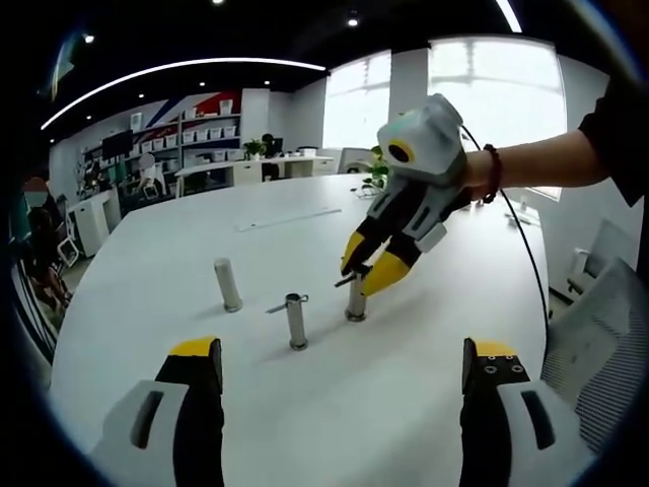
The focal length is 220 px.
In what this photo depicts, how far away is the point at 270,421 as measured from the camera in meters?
0.122

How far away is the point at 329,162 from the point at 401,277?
3.605 meters

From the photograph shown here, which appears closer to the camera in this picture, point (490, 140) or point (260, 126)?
point (490, 140)

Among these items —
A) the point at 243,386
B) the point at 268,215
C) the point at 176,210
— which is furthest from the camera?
the point at 176,210

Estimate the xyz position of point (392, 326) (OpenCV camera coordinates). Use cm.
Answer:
(6.4, 9.1, 22.9)

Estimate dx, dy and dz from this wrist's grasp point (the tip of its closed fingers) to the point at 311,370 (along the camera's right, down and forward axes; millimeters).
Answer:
(-27, 56, 58)

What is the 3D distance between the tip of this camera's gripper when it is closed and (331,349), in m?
0.094

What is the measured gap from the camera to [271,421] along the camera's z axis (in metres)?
0.122

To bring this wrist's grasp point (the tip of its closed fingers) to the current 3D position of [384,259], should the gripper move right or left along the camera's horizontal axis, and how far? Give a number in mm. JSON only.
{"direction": "right", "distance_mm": 41}

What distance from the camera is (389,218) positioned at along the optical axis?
0.717 feet

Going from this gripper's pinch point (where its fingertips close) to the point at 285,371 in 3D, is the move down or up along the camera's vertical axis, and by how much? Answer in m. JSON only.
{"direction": "down", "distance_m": 0.056}

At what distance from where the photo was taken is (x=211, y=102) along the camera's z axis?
146.97 inches

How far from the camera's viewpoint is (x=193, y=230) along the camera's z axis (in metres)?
0.449

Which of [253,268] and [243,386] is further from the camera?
[253,268]

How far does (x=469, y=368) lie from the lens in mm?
73

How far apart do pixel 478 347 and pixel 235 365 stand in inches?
7.82

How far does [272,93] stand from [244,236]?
19.983 ft

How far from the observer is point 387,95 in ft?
8.816

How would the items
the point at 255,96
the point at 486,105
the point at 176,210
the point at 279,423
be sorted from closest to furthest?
the point at 279,423
the point at 176,210
the point at 486,105
the point at 255,96

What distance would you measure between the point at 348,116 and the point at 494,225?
3.777 metres

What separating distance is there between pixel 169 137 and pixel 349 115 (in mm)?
4043

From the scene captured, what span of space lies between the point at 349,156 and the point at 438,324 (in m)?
2.202

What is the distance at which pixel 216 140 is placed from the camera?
13.238 feet

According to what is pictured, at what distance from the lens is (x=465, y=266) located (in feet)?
1.171

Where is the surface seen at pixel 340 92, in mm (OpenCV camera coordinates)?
(59, -3110, 3524)

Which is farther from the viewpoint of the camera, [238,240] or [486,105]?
[486,105]

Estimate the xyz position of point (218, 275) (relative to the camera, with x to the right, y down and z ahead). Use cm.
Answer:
(-13.2, 3.2, 21.1)
